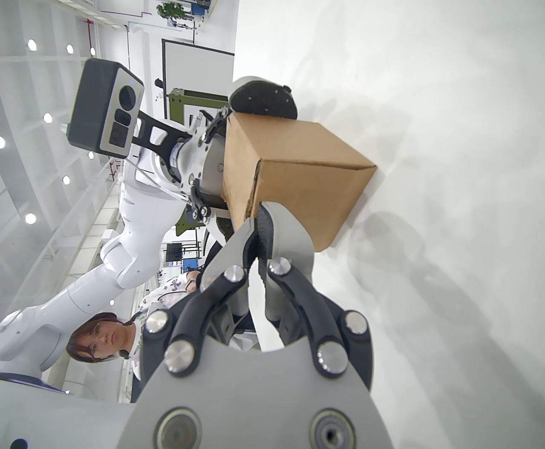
In this photo, of the spot at [218, 153] and the spot at [256, 104], the one closer to the camera is the spot at [256, 104].
The actual distance between the spot at [218, 153] and the spot at [479, 223] is close to 18.9 cm.
As the crow flies, the spot at [256, 104] to the spot at [202, 12] is 463.9 cm.
From the viewpoint of this photo, the spot at [397, 255] is 11.7 cm away.
